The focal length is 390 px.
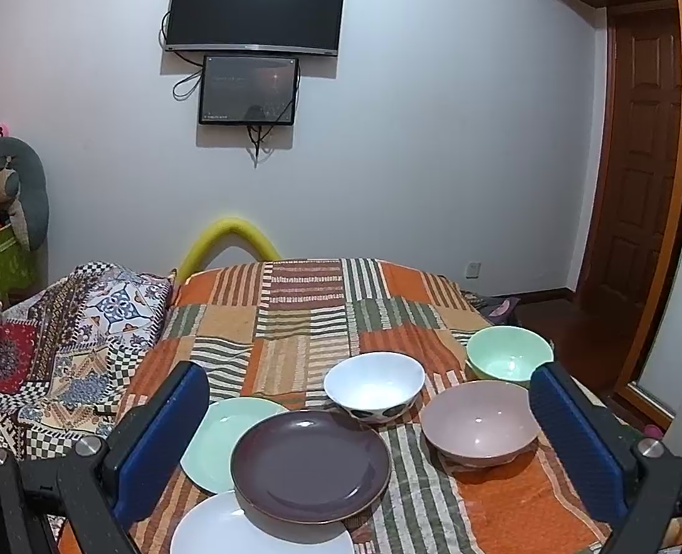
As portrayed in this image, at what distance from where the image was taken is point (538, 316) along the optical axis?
2.081m

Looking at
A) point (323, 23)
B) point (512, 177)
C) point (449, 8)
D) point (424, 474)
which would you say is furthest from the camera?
point (512, 177)

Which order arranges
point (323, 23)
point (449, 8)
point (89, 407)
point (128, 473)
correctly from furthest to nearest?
point (449, 8), point (323, 23), point (89, 407), point (128, 473)

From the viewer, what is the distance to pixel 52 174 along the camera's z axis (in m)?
1.293

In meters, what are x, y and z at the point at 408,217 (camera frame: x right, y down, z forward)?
(0.322, -0.286, 1.812)

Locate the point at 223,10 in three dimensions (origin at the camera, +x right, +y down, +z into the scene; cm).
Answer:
(-48.9, -103.7, 120.5)

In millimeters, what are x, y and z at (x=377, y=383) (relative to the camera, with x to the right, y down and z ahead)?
(54, 164, 574)

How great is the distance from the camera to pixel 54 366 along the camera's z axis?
64.2cm

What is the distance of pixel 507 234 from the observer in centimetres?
201.7

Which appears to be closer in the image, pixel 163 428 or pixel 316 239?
pixel 163 428

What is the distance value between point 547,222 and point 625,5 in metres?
1.537

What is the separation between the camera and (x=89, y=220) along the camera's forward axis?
1.415 metres

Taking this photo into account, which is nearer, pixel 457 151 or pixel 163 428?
pixel 163 428

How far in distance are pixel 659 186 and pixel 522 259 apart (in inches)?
37.39

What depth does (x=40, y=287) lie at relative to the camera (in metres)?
1.416

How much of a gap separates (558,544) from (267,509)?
306mm

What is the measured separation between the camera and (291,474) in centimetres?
42.1

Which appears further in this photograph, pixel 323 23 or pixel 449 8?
pixel 449 8

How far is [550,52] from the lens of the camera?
1677 millimetres

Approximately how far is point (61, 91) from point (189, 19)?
64.6 centimetres

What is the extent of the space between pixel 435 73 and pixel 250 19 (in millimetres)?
878

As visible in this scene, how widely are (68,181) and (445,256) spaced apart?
186.9 centimetres

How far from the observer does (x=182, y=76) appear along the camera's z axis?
1.324m
